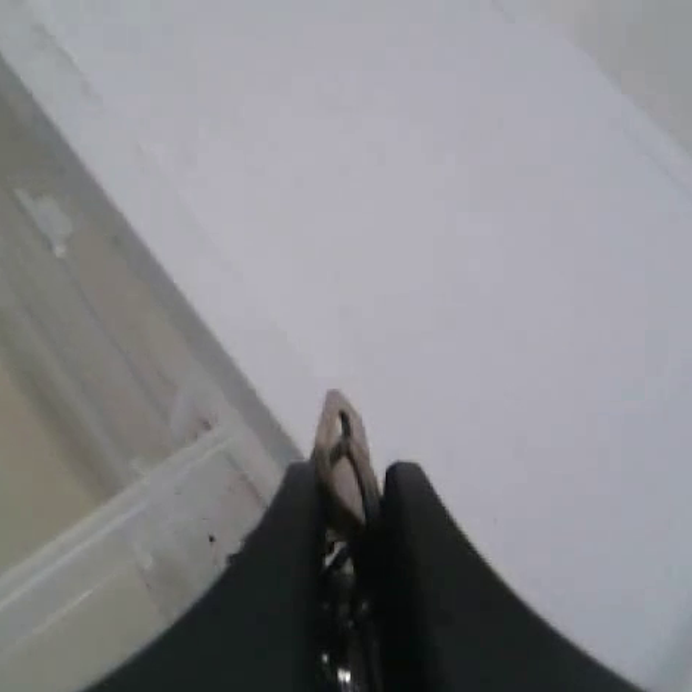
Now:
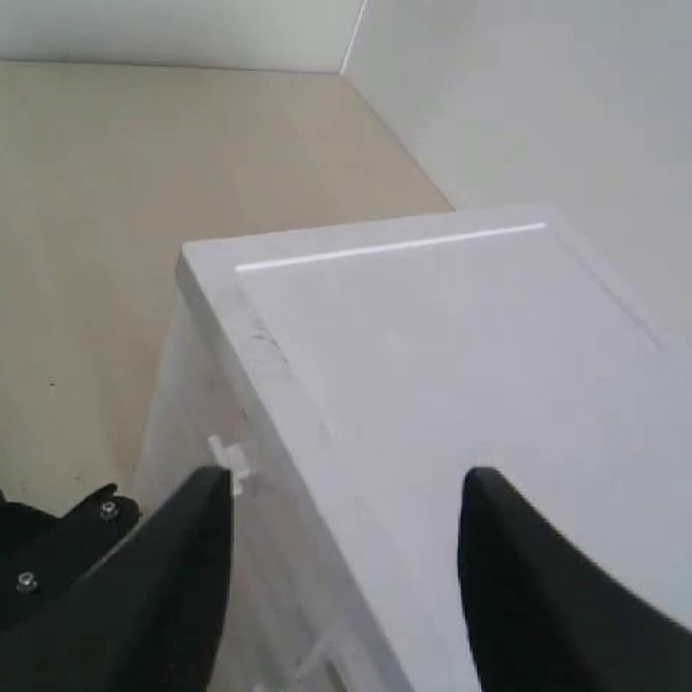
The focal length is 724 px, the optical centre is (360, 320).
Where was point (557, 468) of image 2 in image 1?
[422, 190]
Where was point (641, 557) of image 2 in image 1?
[513, 268]
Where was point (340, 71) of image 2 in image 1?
out of view
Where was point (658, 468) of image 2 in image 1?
[530, 181]
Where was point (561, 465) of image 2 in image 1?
[427, 186]
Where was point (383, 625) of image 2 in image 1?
[230, 360]
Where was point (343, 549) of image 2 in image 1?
[176, 290]
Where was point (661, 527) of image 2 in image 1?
[533, 238]
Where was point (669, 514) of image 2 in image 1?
[541, 225]
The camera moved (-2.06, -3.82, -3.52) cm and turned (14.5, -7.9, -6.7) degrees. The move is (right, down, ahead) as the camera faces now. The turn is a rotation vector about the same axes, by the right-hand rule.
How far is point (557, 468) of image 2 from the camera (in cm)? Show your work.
Same point in image 1: (422, 190)
Lens distortion: small
Without the rotation = (422, 190) rotated by (-14.5, 7.9, 6.7) degrees = (528, 388)
Parallax in y = 388 − 468 = -80 px
Pixels from centre = 388 − 320 = 68 px
Depth = (focal length × move down − pixels from centre × move ahead) ÷ parallax = (724 × (-3.82) − 68 × (-3.52)) ÷ (-80) = (-2765.68 − (-239.36)) ÷ (-80) = -2526.32 ÷ (-80) = 31.6 cm
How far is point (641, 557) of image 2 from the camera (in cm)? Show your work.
Same point in image 1: (513, 268)
Lens distortion: small
Without the rotation = (513, 268) rotated by (-14.5, 7.9, 6.7) degrees = (619, 480)
Parallax in y = 480 − 557 = -77 px
Pixels from centre = 480 − 320 = 160 px
Depth = (focal length × move down − pixels from centre × move ahead) ÷ parallax = (724 × (-3.82) − 160 × (-3.52)) ÷ (-77) = (-2765.68 − (-563.2)) ÷ (-77) = -2202.48 ÷ (-77) = 28.6 cm
